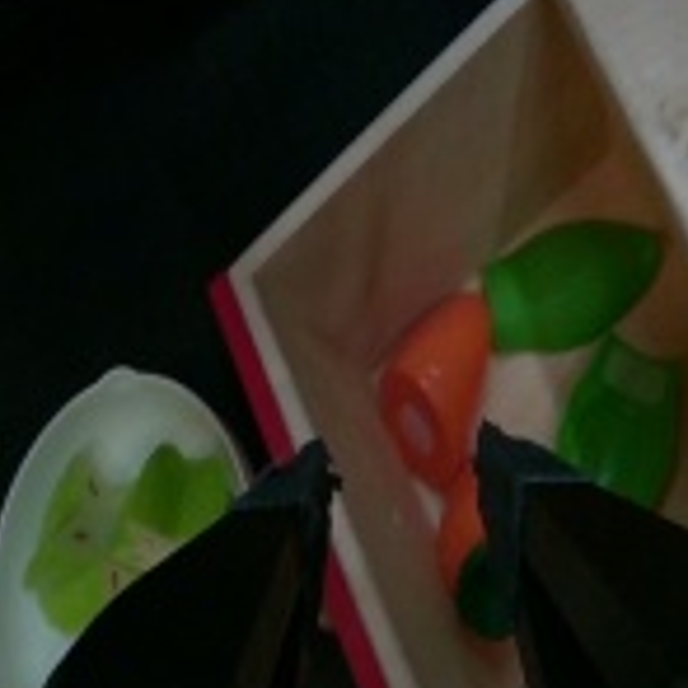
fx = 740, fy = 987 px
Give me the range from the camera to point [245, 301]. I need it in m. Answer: 0.203 m
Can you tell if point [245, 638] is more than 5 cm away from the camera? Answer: Yes
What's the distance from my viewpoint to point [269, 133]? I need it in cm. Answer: 33.0 cm
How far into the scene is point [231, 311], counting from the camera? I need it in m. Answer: 0.206 m
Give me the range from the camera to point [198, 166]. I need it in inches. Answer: 13.3 in
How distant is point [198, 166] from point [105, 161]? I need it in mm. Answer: 53 mm
